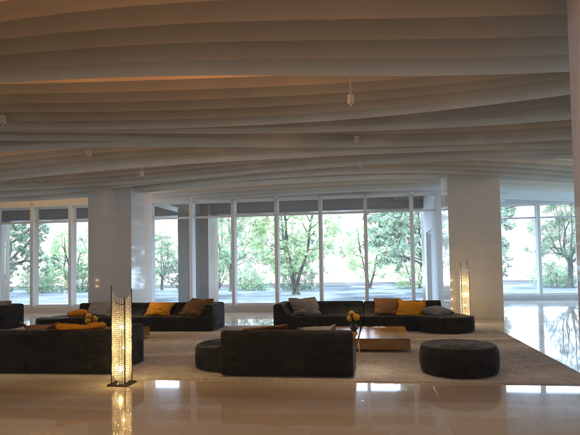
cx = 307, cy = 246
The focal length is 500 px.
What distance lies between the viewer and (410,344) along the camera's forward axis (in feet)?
28.3

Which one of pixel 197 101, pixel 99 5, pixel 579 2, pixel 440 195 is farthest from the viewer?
pixel 440 195

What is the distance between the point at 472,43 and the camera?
17.6 feet

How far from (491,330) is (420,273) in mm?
5049

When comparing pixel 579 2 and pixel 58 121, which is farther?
pixel 58 121

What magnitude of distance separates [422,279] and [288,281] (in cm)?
408

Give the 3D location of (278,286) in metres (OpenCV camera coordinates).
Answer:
(-0.89, 1.24, 15.46)

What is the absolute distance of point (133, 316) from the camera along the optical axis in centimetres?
1109

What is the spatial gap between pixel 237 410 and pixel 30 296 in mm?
14445

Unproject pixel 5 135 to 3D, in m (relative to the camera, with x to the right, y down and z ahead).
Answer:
(-4.88, -1.80, 8.13)

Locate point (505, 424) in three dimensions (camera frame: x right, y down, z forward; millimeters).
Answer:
(1696, 1524, 4300)

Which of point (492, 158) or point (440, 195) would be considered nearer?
point (492, 158)

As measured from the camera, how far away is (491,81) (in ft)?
21.5

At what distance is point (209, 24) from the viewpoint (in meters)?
5.08

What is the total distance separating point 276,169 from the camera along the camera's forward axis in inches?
436

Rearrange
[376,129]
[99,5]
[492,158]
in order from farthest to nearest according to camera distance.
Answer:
[492,158]
[376,129]
[99,5]

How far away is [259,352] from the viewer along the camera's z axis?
20.5 feet

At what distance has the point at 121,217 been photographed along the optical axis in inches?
537

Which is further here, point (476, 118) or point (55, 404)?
point (476, 118)

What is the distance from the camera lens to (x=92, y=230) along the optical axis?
13737 mm

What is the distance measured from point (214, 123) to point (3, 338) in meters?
4.17

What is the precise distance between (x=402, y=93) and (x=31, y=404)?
230 inches

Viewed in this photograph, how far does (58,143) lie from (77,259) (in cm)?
883
